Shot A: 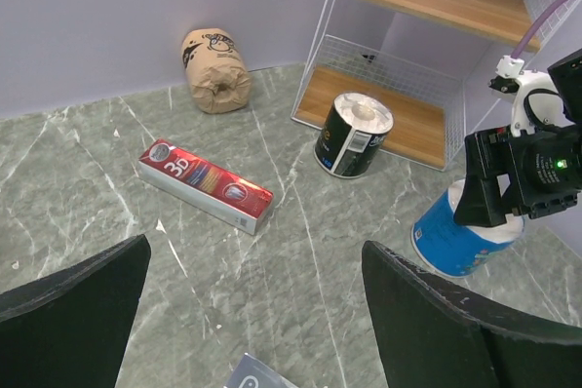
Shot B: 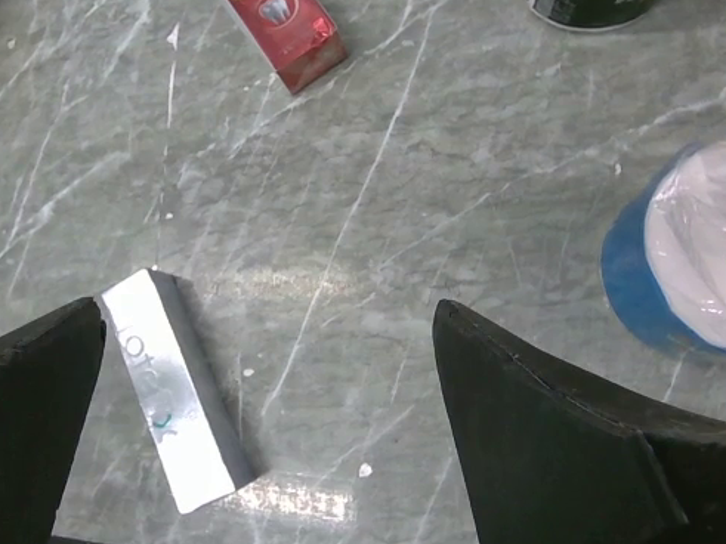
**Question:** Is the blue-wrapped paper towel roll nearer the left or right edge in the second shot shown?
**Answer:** right

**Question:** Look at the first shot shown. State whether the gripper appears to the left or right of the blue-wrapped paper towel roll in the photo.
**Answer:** left

